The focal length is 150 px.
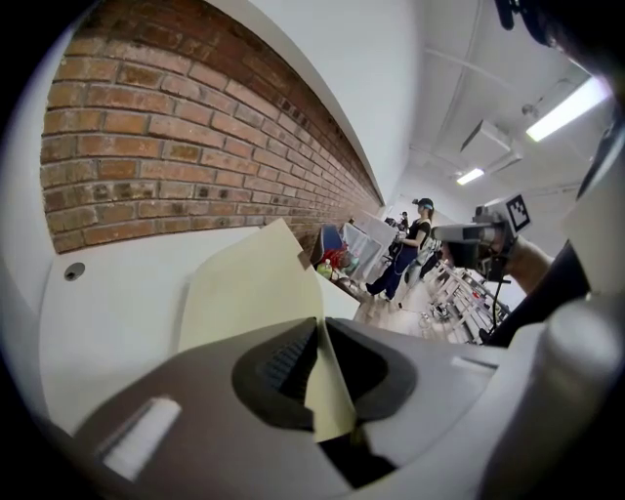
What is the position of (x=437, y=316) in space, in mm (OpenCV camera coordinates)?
(2224, 1262, 2075)

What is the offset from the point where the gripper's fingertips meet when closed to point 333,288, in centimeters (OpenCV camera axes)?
(5.9, 9.8, 42.4)

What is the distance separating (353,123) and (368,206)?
2364 millimetres

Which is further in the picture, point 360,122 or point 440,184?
point 440,184

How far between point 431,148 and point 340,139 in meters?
3.15

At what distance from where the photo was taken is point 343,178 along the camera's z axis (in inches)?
47.46

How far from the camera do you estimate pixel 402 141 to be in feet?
5.51

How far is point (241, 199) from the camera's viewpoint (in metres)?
0.56

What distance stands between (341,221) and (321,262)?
940 mm

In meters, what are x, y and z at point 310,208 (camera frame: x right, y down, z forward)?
(-0.040, -0.293, 1.054)

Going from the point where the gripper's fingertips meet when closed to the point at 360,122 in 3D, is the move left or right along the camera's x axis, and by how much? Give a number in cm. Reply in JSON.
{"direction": "right", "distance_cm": 24.5}

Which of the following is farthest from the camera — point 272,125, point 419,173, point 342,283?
point 419,173

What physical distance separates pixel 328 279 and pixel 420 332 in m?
1.73

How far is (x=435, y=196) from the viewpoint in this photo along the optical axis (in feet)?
11.64

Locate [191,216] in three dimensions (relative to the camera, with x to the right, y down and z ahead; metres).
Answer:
(-0.430, -0.111, 0.414)

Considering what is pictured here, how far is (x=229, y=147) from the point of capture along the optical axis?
15.55 inches

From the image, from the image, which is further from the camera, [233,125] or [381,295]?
[381,295]

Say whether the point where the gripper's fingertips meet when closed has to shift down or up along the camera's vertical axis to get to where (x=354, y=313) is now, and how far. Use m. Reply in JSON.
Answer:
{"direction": "down", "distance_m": 0.164}

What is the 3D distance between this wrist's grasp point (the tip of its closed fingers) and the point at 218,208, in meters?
0.57

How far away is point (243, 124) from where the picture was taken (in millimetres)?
377

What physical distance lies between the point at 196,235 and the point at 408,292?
3307 millimetres

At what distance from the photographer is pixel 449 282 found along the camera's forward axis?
3.19 metres

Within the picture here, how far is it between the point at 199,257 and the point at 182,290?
136mm

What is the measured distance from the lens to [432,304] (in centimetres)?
244.2

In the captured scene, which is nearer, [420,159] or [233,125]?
[233,125]

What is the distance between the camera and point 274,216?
2.587 ft

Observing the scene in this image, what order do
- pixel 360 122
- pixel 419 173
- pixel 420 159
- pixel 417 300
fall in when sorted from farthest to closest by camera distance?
pixel 419 173, pixel 420 159, pixel 417 300, pixel 360 122
